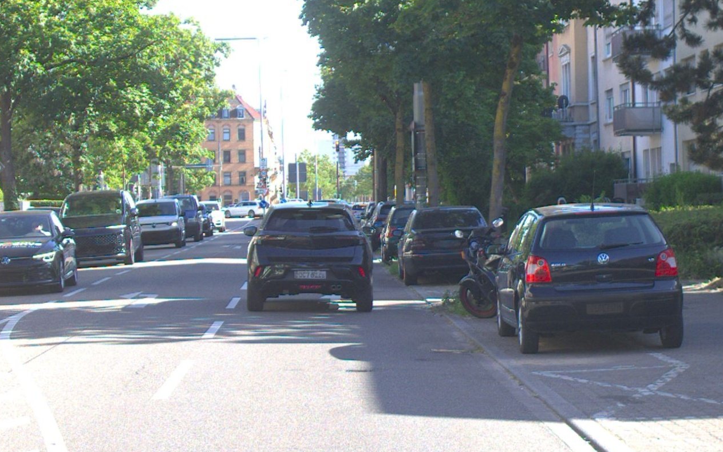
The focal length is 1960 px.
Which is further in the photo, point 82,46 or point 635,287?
point 82,46

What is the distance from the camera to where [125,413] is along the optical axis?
560 inches

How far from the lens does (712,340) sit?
1997cm

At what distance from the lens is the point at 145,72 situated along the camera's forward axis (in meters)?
54.9

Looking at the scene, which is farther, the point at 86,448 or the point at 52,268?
the point at 52,268

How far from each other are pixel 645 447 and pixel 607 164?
215ft

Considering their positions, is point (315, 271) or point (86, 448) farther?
point (315, 271)

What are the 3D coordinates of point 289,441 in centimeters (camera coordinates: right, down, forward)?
(-46, 136, 1247)

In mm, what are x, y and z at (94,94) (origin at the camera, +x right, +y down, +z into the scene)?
(-7424, -3630, 54316)

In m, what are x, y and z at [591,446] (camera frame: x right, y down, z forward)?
(1.45, 1.38, 12.43)

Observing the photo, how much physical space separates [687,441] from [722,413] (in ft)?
4.90

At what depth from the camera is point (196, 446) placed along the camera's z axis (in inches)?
484

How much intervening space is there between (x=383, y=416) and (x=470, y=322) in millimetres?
10901

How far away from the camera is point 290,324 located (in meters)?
24.4

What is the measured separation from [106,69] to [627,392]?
1656 inches

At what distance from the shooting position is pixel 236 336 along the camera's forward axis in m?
22.2

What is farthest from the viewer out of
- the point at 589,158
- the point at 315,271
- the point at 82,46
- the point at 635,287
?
the point at 589,158

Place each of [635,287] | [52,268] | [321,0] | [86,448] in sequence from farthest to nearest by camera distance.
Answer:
[321,0] > [52,268] > [635,287] > [86,448]

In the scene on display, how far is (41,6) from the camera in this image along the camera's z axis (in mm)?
51052

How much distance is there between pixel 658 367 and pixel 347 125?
53601 mm

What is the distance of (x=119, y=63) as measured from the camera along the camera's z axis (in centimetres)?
5587

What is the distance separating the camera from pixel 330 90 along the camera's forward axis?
233 feet

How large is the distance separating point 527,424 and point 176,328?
402 inches
